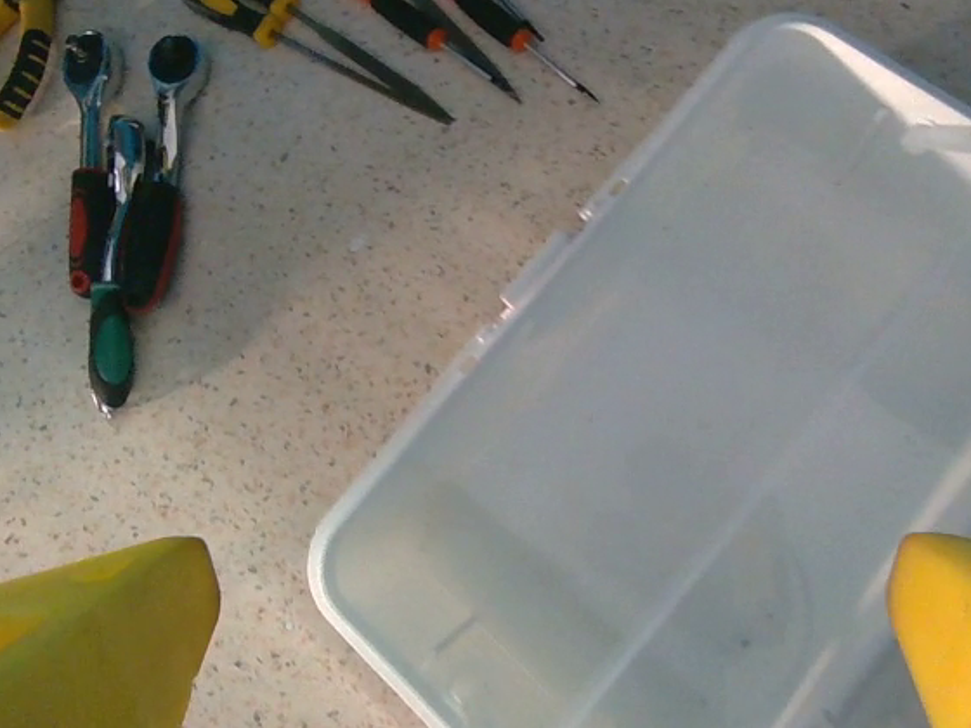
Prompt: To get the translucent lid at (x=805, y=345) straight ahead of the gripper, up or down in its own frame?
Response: Down.

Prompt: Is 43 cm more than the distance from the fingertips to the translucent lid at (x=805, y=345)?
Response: Yes.

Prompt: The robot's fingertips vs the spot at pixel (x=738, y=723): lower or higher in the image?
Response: Higher.

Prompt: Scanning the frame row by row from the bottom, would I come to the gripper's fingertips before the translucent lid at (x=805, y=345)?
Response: Yes.

